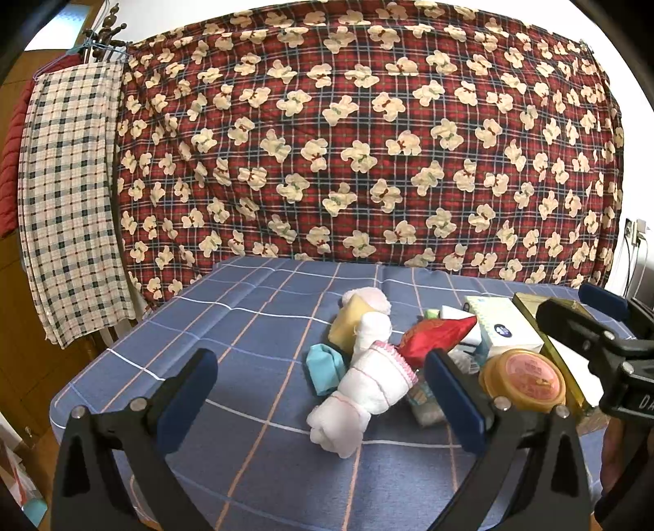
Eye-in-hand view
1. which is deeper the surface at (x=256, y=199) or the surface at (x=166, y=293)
The surface at (x=166, y=293).
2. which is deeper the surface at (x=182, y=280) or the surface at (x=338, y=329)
The surface at (x=182, y=280).
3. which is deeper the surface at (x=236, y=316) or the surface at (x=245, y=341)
The surface at (x=236, y=316).
